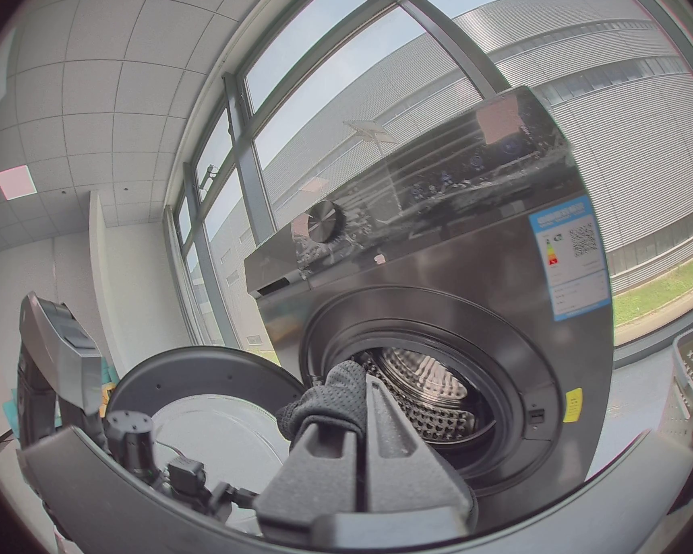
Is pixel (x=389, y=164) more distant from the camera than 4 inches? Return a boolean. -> True
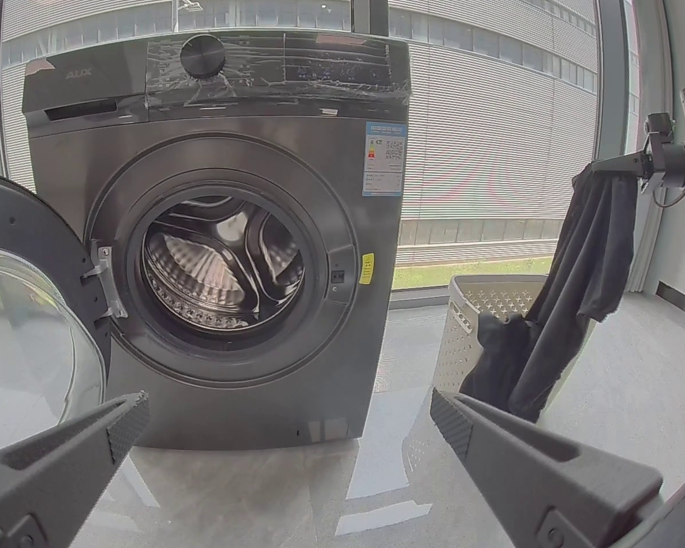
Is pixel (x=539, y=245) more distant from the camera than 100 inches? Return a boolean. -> False
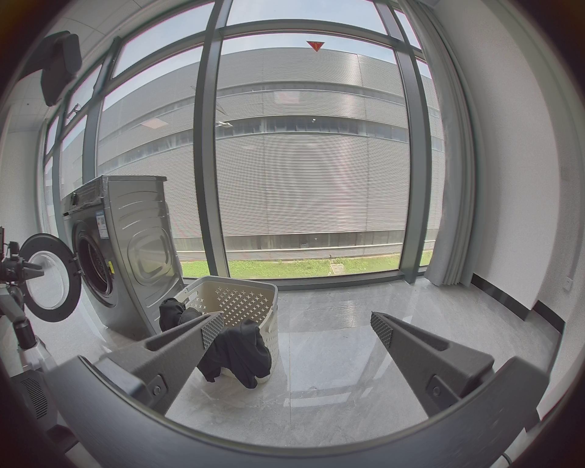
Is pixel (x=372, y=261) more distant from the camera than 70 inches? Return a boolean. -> False
